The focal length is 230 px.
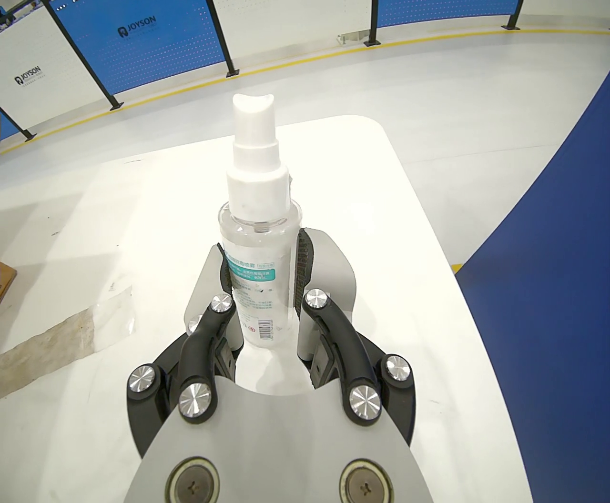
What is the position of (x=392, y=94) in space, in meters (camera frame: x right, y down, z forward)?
(0.724, -1.083, 1.571)

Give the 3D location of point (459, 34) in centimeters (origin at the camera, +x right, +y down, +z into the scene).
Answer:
(167.2, -209.5, 201.3)

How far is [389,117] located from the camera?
1421mm

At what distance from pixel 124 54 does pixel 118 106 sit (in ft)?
1.767

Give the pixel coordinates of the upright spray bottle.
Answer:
(259, 229)

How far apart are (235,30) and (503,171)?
97.06 inches

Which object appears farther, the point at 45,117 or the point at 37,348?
the point at 45,117

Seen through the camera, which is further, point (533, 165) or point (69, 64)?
point (69, 64)

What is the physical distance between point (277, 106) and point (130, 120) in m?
1.467

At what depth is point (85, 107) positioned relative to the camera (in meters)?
2.480

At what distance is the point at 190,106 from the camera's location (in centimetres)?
200.9

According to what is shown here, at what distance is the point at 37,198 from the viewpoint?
36.4 cm

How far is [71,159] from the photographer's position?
6.221 feet

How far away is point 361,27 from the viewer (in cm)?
203.6

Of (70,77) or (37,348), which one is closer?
(37,348)

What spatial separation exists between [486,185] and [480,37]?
2222 millimetres

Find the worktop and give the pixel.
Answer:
(143,200)

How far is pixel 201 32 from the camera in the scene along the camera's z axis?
2012 millimetres

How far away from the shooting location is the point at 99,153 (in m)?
1.852
